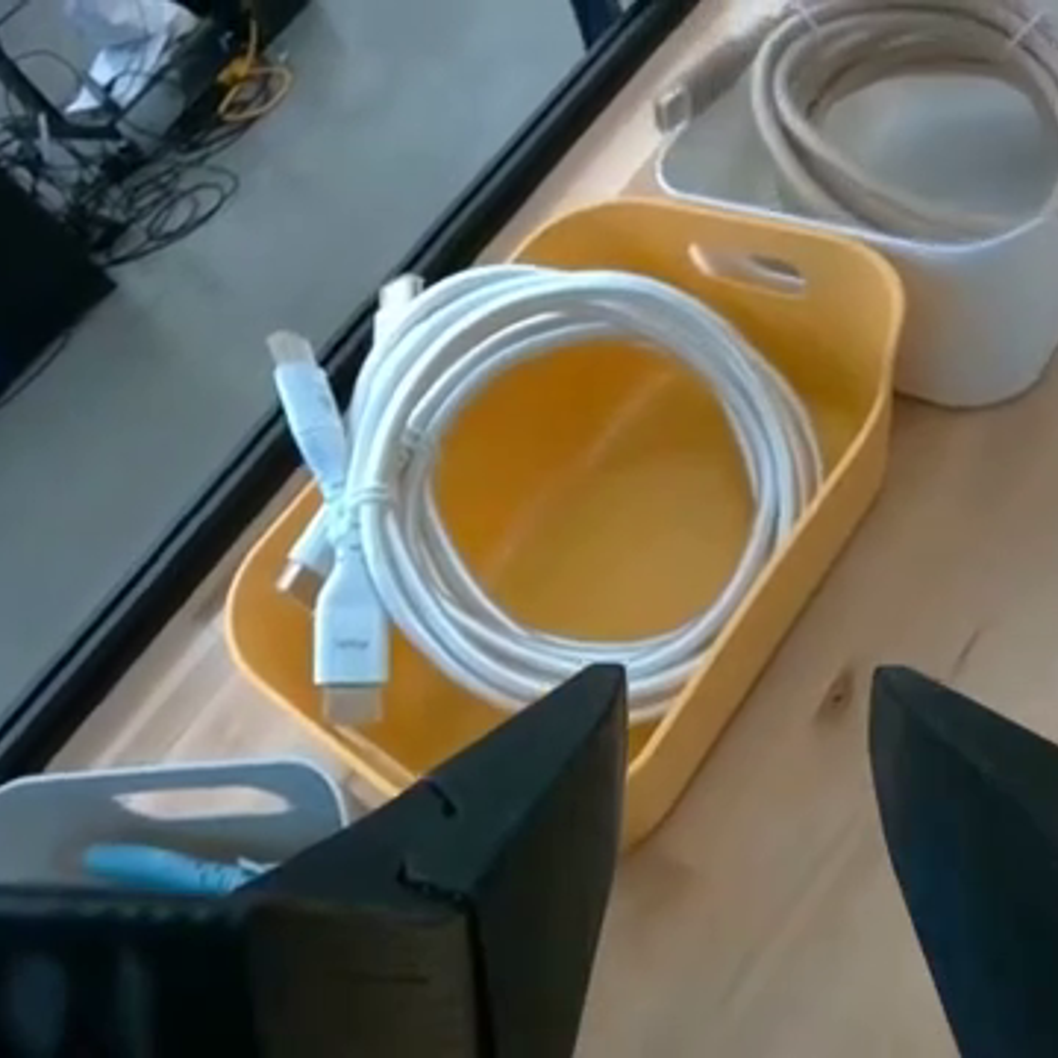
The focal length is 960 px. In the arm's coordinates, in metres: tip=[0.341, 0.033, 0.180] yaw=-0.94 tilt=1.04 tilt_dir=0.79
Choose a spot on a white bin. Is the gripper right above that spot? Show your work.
White bin: pixel (933, 133)
Going straight down, the gripper lands at: (860, 1029)
Error right in the image ≈ 0.083 m
Error up in the image ≈ 0.336 m
Image right, in the arm's axes = (cos(yaw), sin(yaw)) = (cos(-0.94), sin(-0.94)) = (0.590, -0.808)
Image up, in the arm's axes = (-sin(yaw), cos(yaw)) = (0.808, 0.590)
Move = error right × image right + error up × image up = 0.083 × (0.590, -0.808) + 0.336 × (0.808, 0.590) = (0.320, 0.131) m
New position = tip + move = (0.341, 0.033) + (0.320, 0.131) = (0.661, 0.164) m
Length of the move = √(0.320² + 0.131²) = 0.346 m
Lined up (within 0.02 m)? 0.346 ≥ 0.02, so no
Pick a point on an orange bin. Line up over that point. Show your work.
Orange bin: pixel (592, 480)
Going straight down, the gripper lands at: (860, 1029)
Error right in the image ≈ -0.076 m
Error up in the image ≈ 0.199 m
Image right, in the arm's axes = (cos(yaw), sin(yaw)) = (cos(-0.94), sin(-0.94)) = (0.590, -0.808)
Image up, in the arm's axes = (-sin(yaw), cos(yaw)) = (0.808, 0.590)
Move = error right × image right + error up × image up = -0.076 × (0.590, -0.808) + 0.199 × (0.808, 0.590) = (0.116, 0.179) m
New position = tip + move = (0.341, 0.033) + (0.116, 0.179) = (0.457, 0.212) m
Length of the move = √(0.116² + 0.179²) = 0.213 m
Lined up before the move (within 0.02 m)? 0.213 ≥ 0.02, so no
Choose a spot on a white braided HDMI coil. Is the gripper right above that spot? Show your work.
White braided HDMI coil: pixel (515, 310)
Going straight down, the gripper lands at: (860, 1029)
Error right in the image ≈ -0.071 m
Error up in the image ≈ 0.188 m
Image right, in the arm's axes = (cos(yaw), sin(yaw)) = (cos(-0.94), sin(-0.94)) = (0.590, -0.808)
Image up, in the arm's axes = (-sin(yaw), cos(yaw)) = (0.808, 0.590)
Move = error right × image right + error up × image up = -0.071 × (0.590, -0.808) + 0.188 × (0.808, 0.590) = (0.110, 0.168) m
New position = tip + move = (0.341, 0.033) + (0.110, 0.168) = (0.451, 0.201) m
Length of the move = √(0.110² + 0.168²) = 0.201 m
Lined up (within 0.02 m)? 0.201 ≥ 0.02, so no
